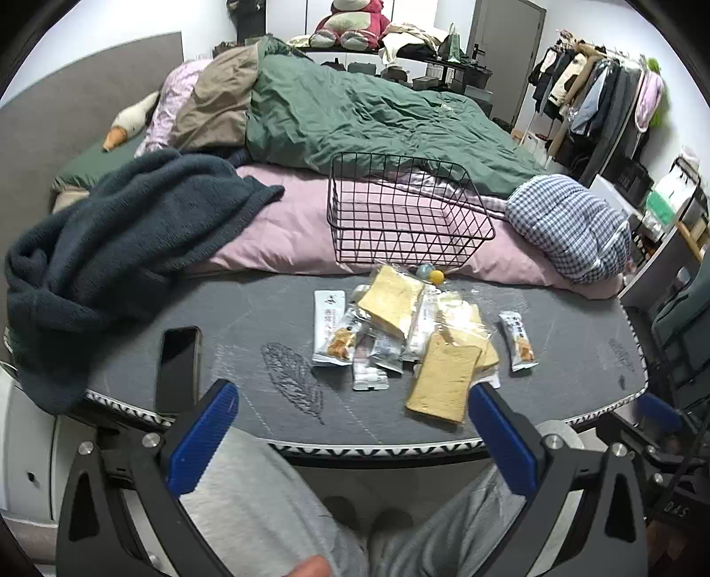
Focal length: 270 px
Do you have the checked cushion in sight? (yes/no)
yes

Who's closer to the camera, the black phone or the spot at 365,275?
the black phone

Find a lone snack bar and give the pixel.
517,339

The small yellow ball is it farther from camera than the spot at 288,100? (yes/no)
no

